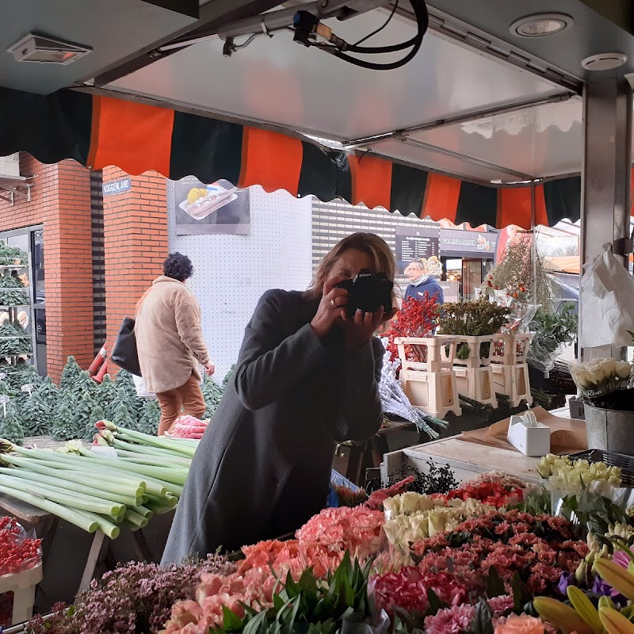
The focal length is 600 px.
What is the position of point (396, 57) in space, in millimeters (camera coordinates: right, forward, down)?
(287, 2168, -935)

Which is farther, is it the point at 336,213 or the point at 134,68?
the point at 336,213

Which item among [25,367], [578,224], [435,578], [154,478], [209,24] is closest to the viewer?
[435,578]

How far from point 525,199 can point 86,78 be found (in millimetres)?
3557

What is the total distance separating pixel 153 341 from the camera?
425 centimetres

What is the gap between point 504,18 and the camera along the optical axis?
1.92m

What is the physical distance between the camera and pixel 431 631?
0.82 m

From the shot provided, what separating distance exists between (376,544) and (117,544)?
173cm

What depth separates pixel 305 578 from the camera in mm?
974

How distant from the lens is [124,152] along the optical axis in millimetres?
2518

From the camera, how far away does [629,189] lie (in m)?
2.69

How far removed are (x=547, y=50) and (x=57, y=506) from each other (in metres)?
2.59

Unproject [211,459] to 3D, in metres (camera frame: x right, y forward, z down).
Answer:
(-0.40, 2.26, 0.54)

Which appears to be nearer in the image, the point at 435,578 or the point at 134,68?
the point at 435,578

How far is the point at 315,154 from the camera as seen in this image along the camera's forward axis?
3.14 meters

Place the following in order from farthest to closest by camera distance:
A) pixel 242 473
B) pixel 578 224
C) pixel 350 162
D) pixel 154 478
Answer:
pixel 578 224 → pixel 350 162 → pixel 154 478 → pixel 242 473

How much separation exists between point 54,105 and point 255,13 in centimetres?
95

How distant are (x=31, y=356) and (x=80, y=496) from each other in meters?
5.18

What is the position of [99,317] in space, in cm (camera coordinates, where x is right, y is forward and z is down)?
(-235, 650, 0)

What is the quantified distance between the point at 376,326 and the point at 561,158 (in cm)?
227

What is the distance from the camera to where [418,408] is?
3330 mm

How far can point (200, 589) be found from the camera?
3.50 ft

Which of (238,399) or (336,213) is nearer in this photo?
(238,399)
